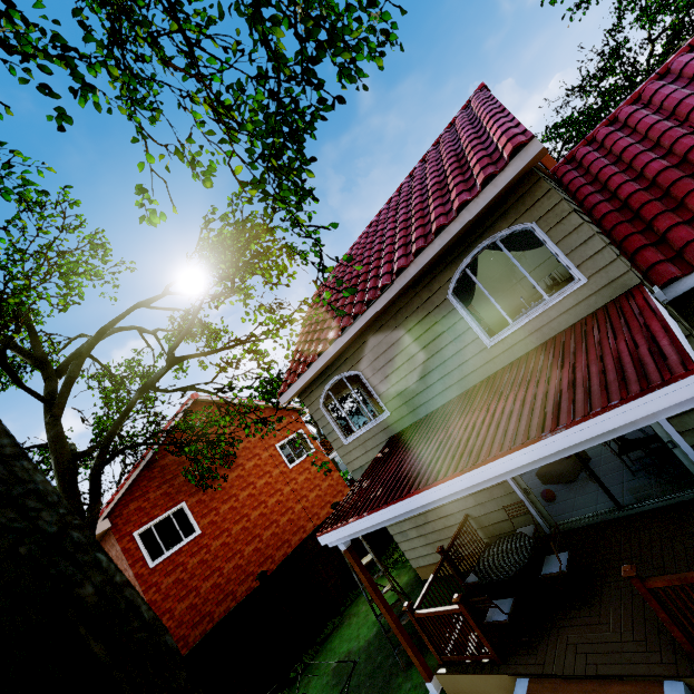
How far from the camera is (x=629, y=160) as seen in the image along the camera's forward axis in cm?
711

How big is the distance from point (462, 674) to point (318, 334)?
7.53 m

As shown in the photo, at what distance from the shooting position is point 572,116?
12.8 metres

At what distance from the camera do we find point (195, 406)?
17.3 metres

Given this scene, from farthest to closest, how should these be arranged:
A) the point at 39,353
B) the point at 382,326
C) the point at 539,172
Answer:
the point at 39,353
the point at 382,326
the point at 539,172

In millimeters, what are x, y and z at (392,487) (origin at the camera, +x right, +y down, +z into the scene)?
(739, 2254, 5743)

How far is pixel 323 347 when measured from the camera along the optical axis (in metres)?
9.05

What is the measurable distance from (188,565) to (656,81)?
64.5 ft

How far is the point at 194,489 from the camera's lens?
1519 centimetres

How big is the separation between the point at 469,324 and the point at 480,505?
4134 mm

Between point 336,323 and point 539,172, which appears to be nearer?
point 539,172

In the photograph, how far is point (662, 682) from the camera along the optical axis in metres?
3.82

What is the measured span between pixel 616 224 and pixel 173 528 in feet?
55.7

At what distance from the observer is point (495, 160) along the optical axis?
5.99 metres

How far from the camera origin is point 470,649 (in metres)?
5.56

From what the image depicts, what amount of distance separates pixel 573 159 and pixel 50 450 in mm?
16488

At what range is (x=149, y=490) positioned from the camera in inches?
561

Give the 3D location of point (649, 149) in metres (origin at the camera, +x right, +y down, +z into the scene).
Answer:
(5.94, -3.86, 6.93)

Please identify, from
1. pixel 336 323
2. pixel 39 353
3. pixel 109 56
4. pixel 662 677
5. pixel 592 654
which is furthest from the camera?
pixel 39 353

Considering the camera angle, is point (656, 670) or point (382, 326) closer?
point (656, 670)

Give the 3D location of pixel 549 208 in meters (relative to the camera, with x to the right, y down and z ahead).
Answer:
(3.34, -2.28, 5.84)

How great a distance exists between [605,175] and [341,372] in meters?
7.33

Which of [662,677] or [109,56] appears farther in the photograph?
[662,677]
